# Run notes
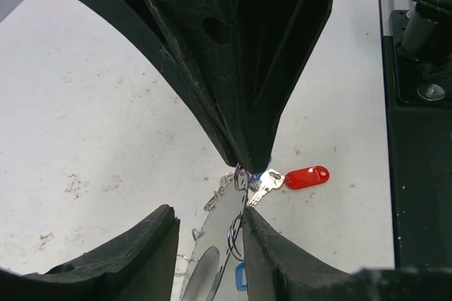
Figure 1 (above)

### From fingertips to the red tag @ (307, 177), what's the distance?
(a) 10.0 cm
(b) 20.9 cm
b

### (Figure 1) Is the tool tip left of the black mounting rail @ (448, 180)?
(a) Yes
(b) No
a

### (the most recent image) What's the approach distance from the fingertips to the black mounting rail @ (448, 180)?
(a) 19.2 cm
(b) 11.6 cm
b

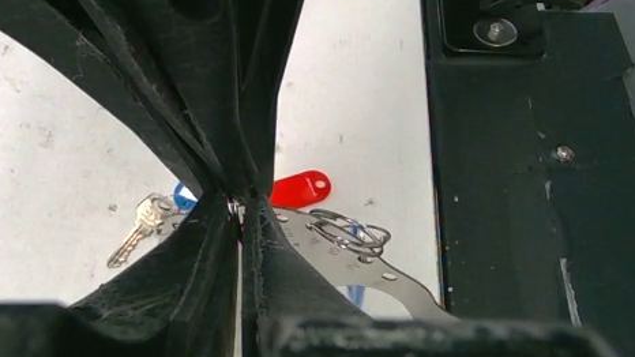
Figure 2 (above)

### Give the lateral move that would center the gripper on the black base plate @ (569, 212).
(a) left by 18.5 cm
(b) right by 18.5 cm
b

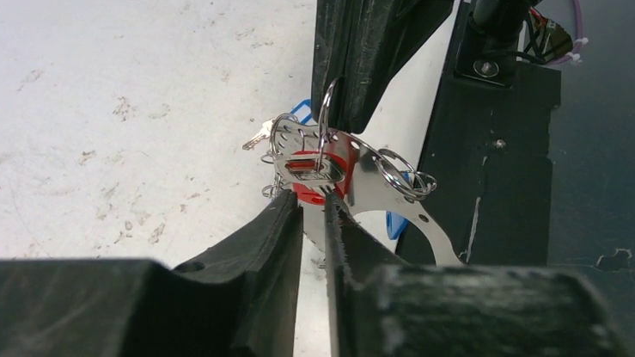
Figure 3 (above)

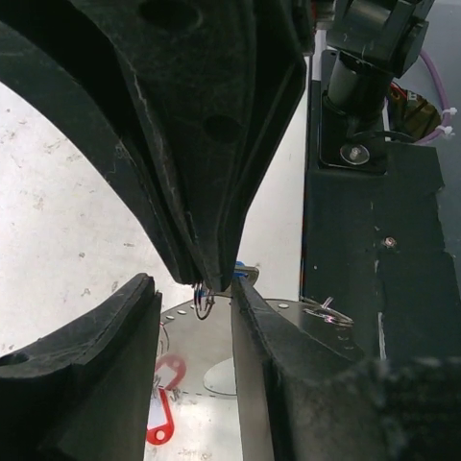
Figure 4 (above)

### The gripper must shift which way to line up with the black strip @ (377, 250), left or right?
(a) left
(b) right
b

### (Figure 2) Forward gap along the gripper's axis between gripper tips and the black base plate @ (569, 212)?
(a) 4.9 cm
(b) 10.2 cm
b

